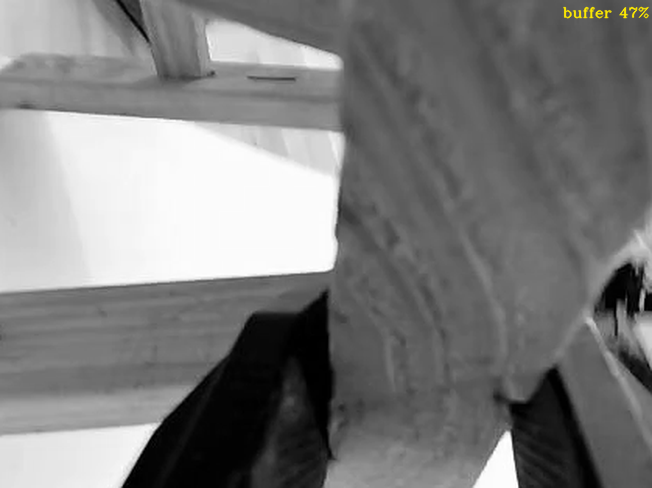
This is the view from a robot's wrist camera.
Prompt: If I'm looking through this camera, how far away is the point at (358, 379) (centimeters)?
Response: The camera is 6.7 cm from the point at (358, 379).

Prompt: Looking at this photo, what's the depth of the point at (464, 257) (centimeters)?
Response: Maybe 5.3 cm.

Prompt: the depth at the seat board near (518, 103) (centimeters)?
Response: Somewhere near 4.2 cm.

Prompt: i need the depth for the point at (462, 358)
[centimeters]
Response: 6.0 cm.

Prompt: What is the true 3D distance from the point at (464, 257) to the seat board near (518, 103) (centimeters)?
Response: Approximately 1.8 cm.

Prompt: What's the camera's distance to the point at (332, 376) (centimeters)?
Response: About 7.3 cm from the camera.

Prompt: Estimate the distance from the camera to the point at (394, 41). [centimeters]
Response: Close to 4.2 cm.

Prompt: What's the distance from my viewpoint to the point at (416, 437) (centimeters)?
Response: Roughly 7.4 cm.

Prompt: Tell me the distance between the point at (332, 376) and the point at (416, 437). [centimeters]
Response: About 1.7 cm apart.

